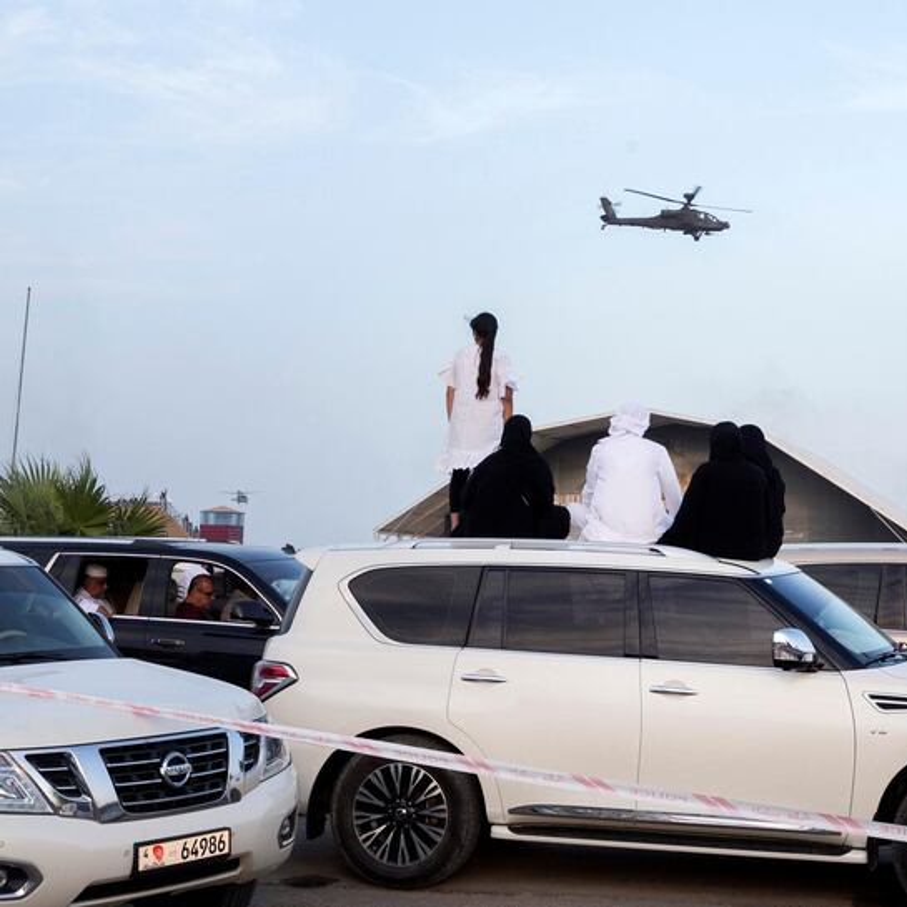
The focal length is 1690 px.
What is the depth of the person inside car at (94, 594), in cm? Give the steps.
Endpoints: (93, 563), (101, 616)
Real span ~ 38.5 cm
Span in the image = sqrt((101 - 93)**2 + (616 - 563)**2) = 54 px
Distance = focal length * real span / span in the image = 1690 * 38.5 / 54 = 1204.9 cm
